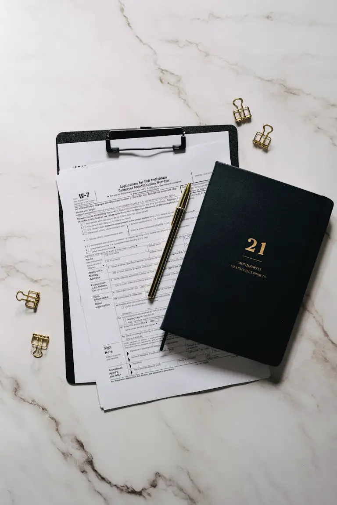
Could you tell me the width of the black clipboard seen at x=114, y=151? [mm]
~217 millimetres.
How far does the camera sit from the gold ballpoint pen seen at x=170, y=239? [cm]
~66.3 centimetres.
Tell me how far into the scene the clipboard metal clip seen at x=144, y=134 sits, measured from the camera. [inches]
~26.3 inches.
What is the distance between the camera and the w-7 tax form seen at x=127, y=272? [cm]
~67.0 centimetres.
